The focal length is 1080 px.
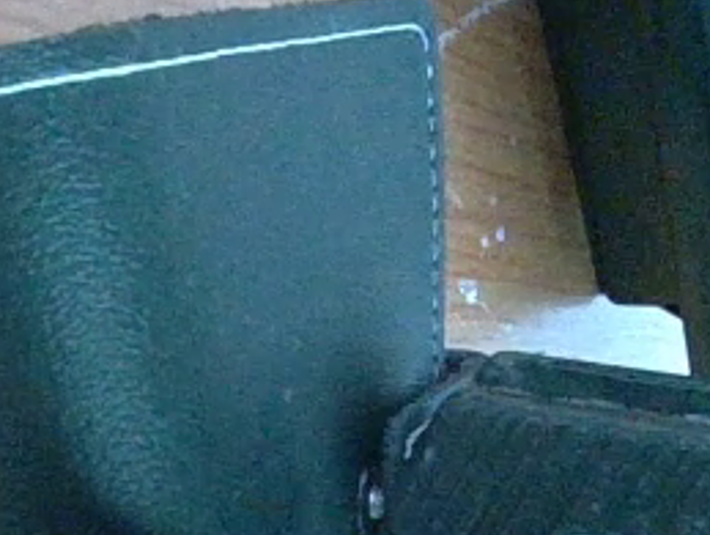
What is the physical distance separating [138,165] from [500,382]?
5.2 cm

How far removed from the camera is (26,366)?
81 millimetres

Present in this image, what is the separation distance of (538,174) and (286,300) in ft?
0.369

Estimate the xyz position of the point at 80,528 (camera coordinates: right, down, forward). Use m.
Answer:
(-0.022, 0.021, 0.083)

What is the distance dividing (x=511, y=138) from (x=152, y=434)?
0.402ft

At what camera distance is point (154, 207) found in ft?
0.291

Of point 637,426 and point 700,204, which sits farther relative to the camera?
point 700,204

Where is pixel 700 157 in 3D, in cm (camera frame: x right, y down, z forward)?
(5.3, -1.6, 18.4)

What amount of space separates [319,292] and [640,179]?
0.109m

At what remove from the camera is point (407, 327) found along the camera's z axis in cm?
12.3

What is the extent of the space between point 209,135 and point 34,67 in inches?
0.72

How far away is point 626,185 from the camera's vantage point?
207mm

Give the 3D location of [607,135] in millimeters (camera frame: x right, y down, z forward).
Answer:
(43, -23, 205)

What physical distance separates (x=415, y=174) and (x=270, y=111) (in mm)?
28

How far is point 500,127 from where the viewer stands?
193 mm

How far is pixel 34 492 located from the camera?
0.081m

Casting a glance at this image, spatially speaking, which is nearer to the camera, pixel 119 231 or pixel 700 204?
pixel 119 231

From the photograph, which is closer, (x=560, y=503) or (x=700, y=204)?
(x=560, y=503)

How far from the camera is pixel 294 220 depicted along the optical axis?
0.105 m

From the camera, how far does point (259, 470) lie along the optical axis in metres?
0.099

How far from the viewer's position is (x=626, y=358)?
25.3cm
